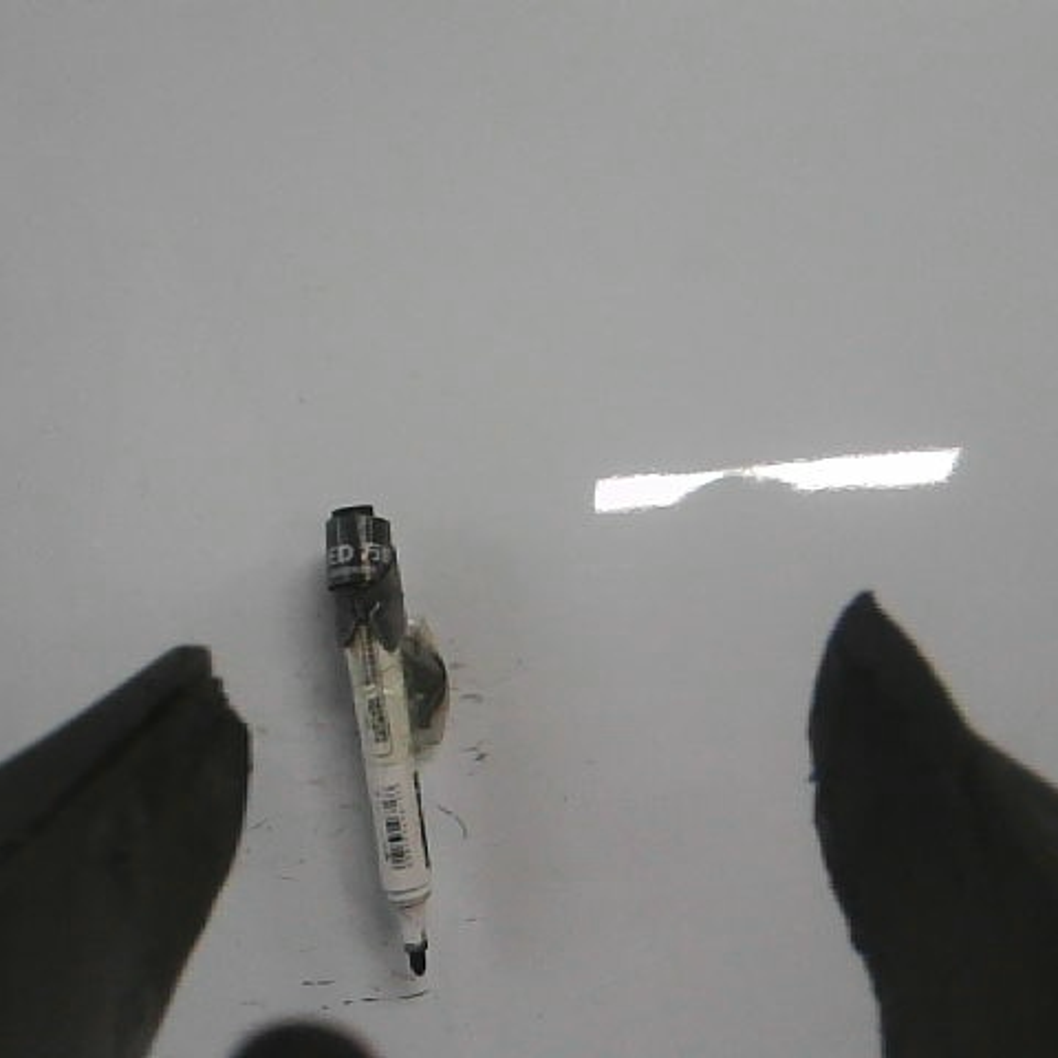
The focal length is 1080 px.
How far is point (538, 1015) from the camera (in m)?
0.342
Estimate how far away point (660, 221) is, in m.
0.360
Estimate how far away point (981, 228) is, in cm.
35.7
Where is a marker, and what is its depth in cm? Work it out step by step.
Location: (393, 662)
Endpoints: (364, 506), (431, 879)
Span in the image = √((431 − 364)² + (879 − 506)²) = 379 px
Physical span ≈ 11.4 cm
Depth = focal length × physical span ÷ span in the image = 1080 × 11.4 ÷ 379 = 32.5 cm
